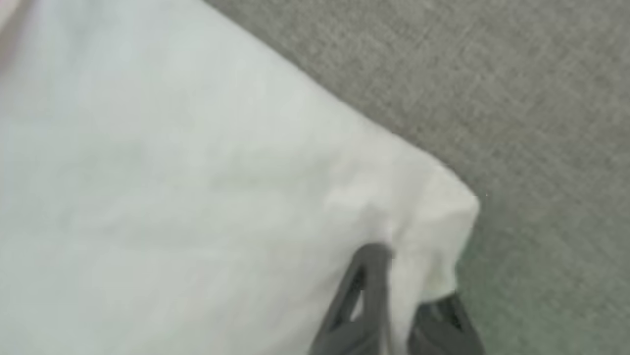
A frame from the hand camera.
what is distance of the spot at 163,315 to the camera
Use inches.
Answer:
3.6 inches
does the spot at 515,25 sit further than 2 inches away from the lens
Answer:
yes
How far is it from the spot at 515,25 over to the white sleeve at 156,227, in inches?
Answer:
3.3 inches
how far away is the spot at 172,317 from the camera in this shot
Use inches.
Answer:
3.6 inches
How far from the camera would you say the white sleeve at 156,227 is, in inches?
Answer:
3.7 inches
